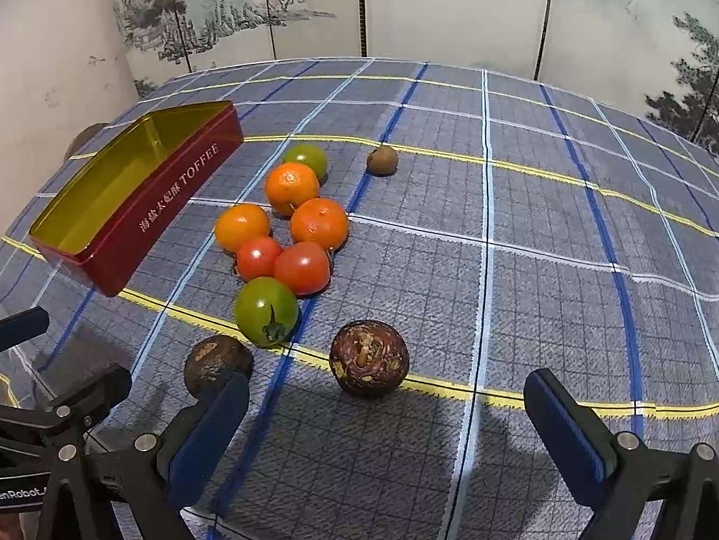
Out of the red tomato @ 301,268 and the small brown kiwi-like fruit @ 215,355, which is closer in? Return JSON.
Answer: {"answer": "small brown kiwi-like fruit"}
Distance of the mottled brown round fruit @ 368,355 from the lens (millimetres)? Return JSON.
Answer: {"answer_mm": 149}
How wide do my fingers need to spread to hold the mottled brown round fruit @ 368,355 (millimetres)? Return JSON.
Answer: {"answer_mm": 39}
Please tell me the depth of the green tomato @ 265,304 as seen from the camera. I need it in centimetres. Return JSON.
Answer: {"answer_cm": 15.7}
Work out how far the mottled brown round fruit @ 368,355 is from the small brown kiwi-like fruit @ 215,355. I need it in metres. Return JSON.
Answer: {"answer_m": 0.078}
